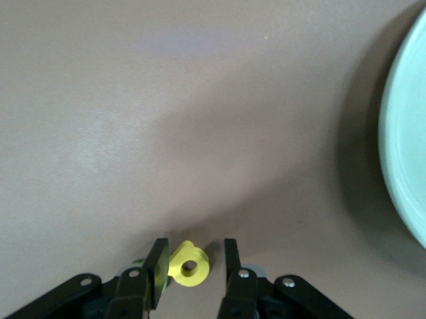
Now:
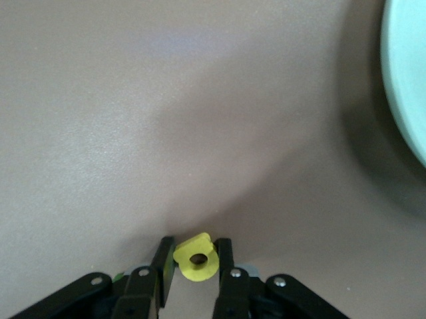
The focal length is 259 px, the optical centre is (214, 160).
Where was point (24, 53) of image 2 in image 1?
[54, 77]
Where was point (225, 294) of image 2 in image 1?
on the gripper
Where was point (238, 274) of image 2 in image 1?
on the gripper
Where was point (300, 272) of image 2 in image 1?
hidden
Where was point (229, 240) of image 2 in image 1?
on the gripper
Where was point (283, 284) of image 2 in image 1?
on the gripper
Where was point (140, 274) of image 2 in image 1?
on the gripper
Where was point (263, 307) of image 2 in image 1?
on the gripper
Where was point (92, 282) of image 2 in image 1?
on the gripper
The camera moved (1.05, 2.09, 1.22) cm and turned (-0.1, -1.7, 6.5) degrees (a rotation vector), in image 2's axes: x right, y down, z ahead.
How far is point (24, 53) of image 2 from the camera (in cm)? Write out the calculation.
Match in image 1: (54, 77)
Lens distortion: small
With the camera's turn undone = (54, 77) rotated by (0.1, 1.7, -6.5) degrees = (56, 96)
Shift in y = 96 - 53 = 43 px
Pixels from centre = 96 - 160 = -64 px
Depth = (focal length * move down - pixels from centre * move ahead) / shift = (259 * 2.09 - (-64) * 1.22) / 43 = (541.31 - (-78.08)) / 43 = 619.39 / 43 = 14.4 cm
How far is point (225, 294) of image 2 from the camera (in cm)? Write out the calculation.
Match in image 1: it moves with the camera, so can't triangulate
Depth by eye: about 9.9 cm
